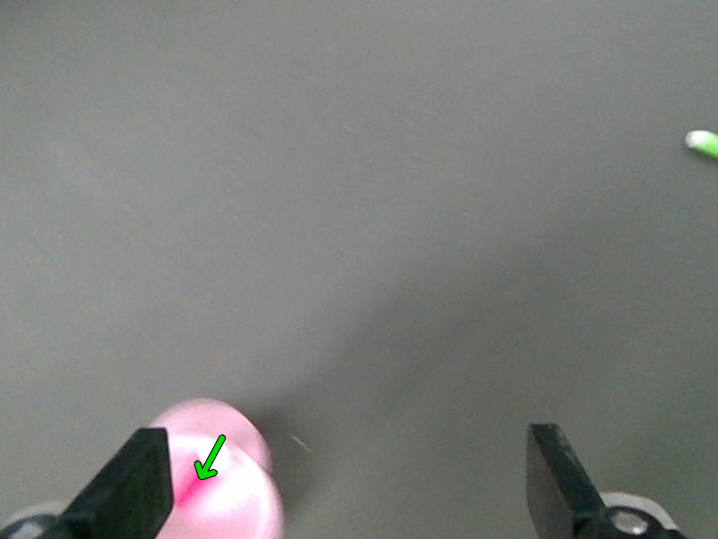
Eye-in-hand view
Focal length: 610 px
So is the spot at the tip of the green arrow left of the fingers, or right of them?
left
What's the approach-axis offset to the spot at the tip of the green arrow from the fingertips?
238 mm
